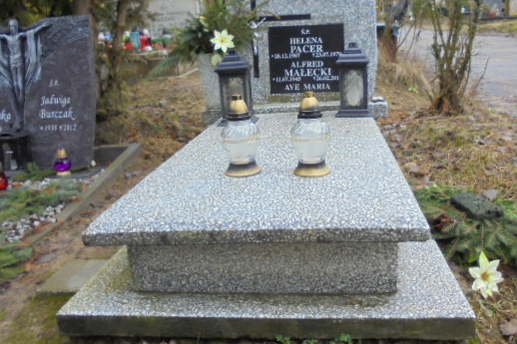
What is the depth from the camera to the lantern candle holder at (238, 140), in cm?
160.0
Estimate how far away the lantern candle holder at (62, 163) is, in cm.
254.5
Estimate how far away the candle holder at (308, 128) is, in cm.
154.7
